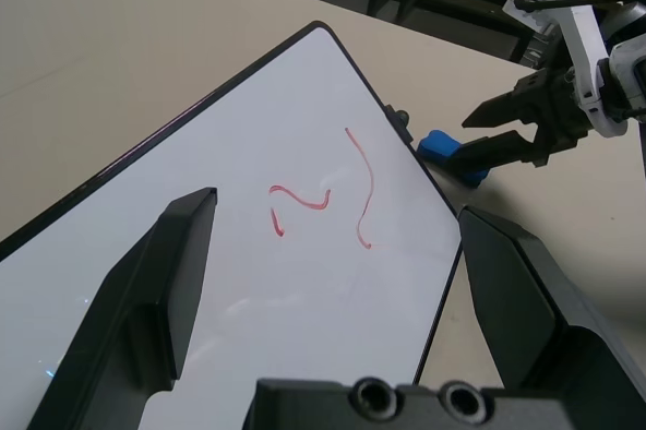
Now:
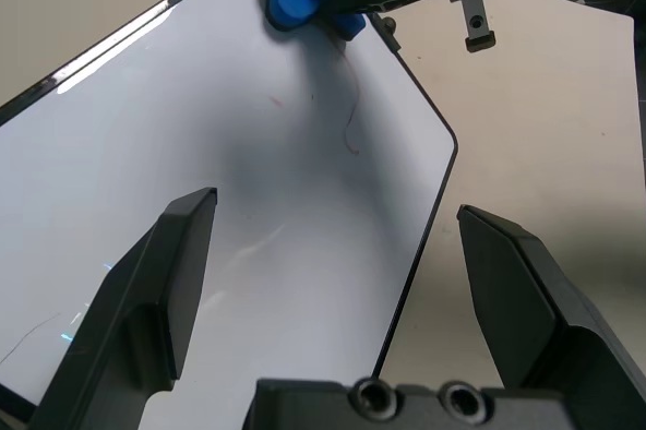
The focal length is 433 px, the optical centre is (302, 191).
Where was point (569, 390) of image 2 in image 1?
on the gripper
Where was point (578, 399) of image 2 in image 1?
on the gripper
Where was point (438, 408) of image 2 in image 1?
on the gripper
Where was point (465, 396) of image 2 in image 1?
on the gripper
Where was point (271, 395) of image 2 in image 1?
on the gripper
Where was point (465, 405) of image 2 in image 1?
on the gripper
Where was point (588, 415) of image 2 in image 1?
on the gripper
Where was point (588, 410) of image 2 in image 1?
on the gripper
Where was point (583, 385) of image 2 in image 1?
on the gripper
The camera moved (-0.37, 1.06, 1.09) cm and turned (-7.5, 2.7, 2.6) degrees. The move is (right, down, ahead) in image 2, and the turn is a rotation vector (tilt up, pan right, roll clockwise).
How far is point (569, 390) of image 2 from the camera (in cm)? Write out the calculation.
Same point in image 1: it moves with the camera, so can't triangulate
Depth by eye: about 8.0 cm
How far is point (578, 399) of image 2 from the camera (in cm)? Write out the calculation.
Same point in image 1: it moves with the camera, so can't triangulate
Depth by eye: about 7.8 cm
